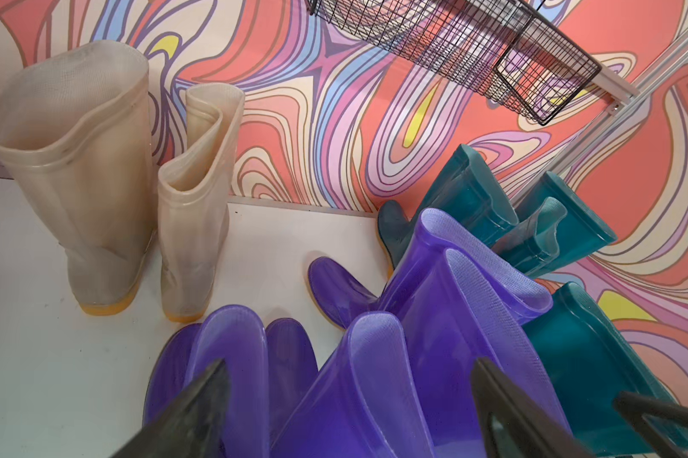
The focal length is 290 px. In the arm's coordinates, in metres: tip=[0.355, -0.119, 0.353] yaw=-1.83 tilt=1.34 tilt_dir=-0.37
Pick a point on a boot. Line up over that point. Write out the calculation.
Boot: pixel (195, 177)
Going straight down, the gripper lands: below the image
Error right in the image ≈ -0.099 m
Error up in the image ≈ 0.151 m
Image right, in the arm's axes = (cos(yaw), sin(yaw)) = (cos(-1.83), sin(-1.83)) = (-0.256, -0.967)
Image up, in the arm's axes = (-sin(yaw), cos(yaw)) = (0.967, -0.256)
Move = error right * image right + error up * image up = -0.099 * (-0.256, -0.967) + 0.151 * (0.967, -0.256) = (0.171, 0.057) m
Target = tip + move = (0.355, -0.119) + (0.171, 0.057) = (0.526, -0.062) m
Distance to move = sqrt(0.171^2 + 0.057^2) = 0.180 m
Lined up to begin with (within 0.02 m)? 0.180 >= 0.02, so no
